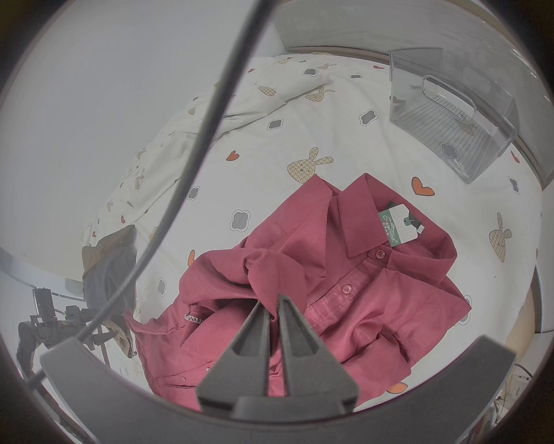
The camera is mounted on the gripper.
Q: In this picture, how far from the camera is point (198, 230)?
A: 0.311m
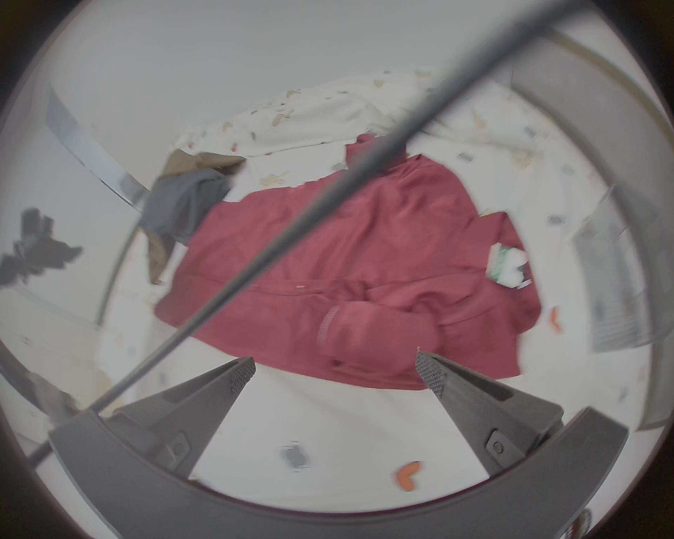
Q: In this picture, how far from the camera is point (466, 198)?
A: 0.253m
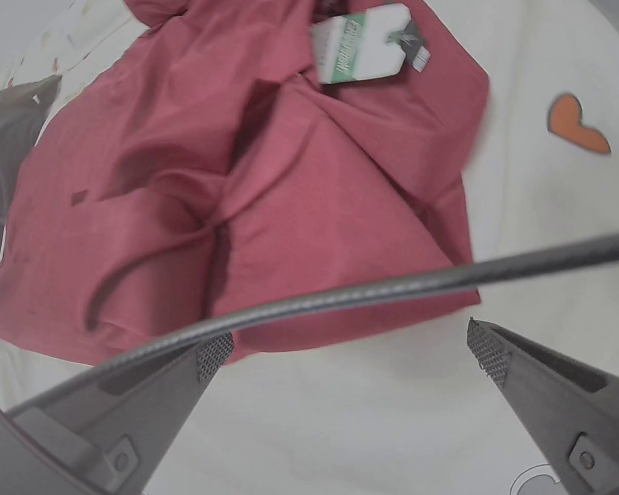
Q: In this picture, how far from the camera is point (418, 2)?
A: 0.094m
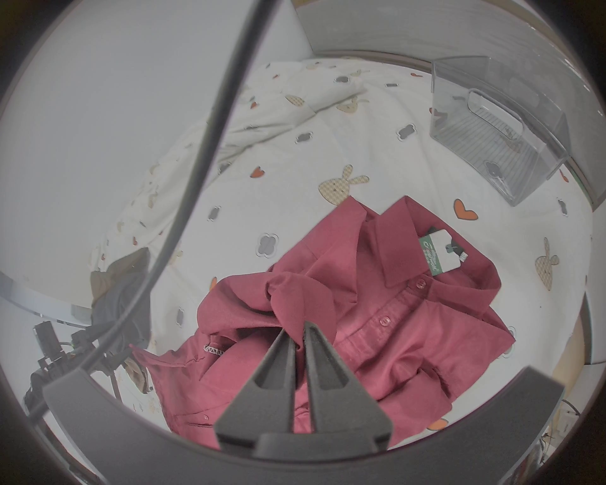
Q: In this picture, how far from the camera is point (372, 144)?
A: 0.270m
